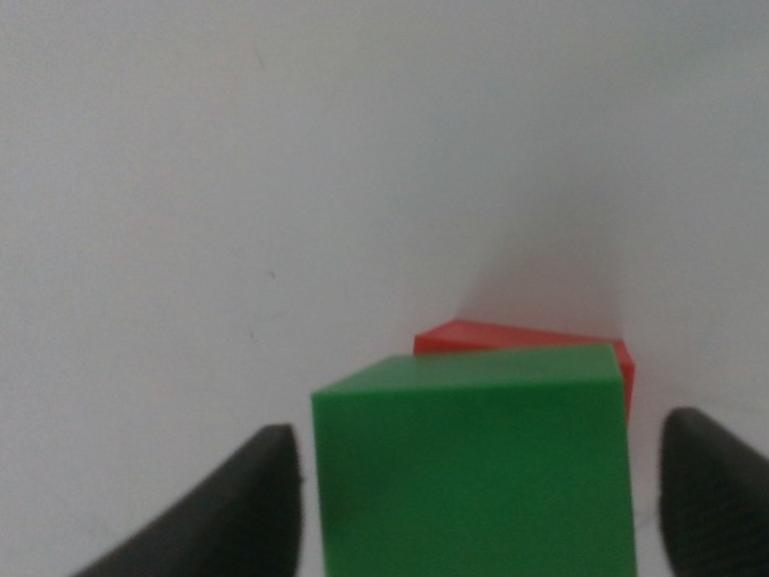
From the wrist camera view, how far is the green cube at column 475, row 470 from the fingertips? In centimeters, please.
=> 1.2 cm.
